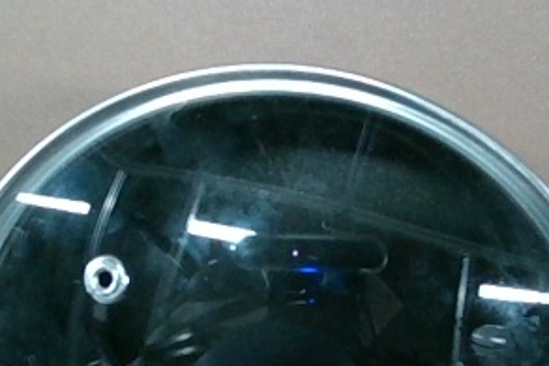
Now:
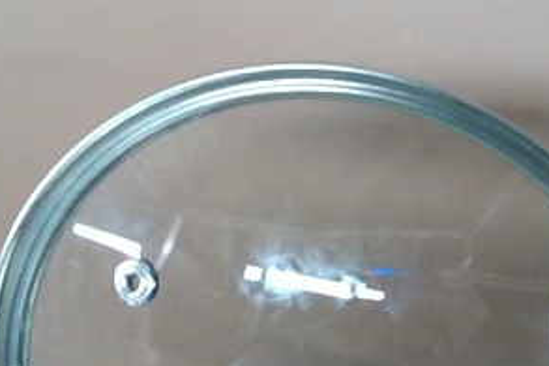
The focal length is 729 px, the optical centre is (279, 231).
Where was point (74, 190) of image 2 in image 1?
moved
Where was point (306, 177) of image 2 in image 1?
out of view
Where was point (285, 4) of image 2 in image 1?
out of view
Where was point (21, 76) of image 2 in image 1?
out of view
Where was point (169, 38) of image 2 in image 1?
out of view
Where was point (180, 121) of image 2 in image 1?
moved
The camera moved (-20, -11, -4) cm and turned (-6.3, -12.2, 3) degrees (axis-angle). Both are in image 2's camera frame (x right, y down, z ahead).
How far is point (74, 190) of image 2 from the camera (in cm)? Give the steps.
Match in image 1: it moved, so can't triangulate
Depth ≈ 18.9 cm
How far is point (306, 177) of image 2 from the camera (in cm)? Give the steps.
Match in image 1: out of view, so can't triangulate
Depth ≈ 32.6 cm
